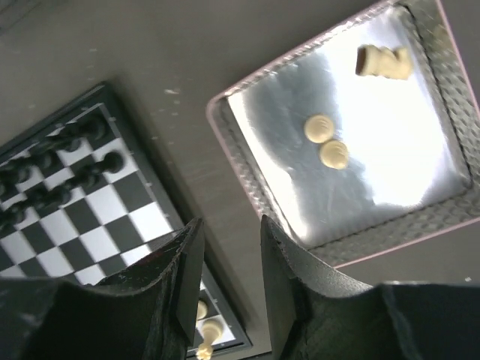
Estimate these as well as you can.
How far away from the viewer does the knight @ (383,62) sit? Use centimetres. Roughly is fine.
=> 22 centimetres.
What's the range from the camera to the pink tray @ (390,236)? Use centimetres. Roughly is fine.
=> 25 centimetres.
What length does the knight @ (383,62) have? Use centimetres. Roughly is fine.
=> 4 centimetres.
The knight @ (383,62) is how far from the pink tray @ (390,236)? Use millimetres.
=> 143 millimetres.
